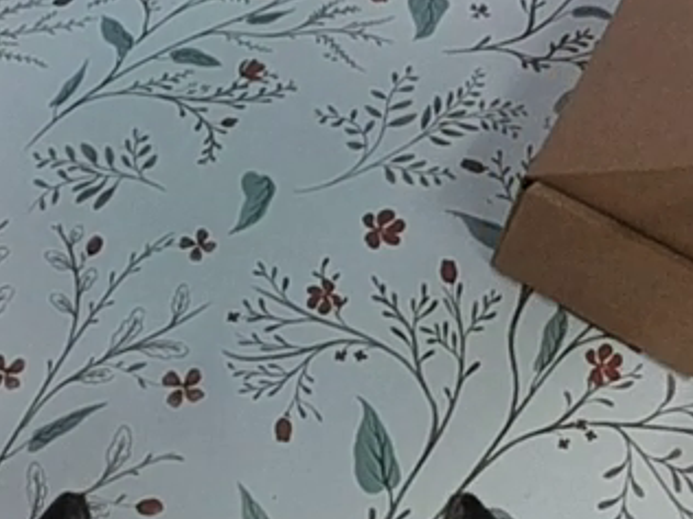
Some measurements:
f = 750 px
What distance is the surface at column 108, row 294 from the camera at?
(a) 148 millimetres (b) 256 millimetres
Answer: b
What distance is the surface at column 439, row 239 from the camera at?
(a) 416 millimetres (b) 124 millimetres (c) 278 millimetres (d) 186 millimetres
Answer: c
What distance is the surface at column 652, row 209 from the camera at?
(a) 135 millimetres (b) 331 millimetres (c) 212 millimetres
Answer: c
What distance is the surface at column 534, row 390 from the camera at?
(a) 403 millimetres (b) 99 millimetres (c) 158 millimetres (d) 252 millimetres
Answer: d
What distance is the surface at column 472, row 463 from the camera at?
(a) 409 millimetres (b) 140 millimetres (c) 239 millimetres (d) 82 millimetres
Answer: c
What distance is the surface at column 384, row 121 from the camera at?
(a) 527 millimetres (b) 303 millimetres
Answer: b
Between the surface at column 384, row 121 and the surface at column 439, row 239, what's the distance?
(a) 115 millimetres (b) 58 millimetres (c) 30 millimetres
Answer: b
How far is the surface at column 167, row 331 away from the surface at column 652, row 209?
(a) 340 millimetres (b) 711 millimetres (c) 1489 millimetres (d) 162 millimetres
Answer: d
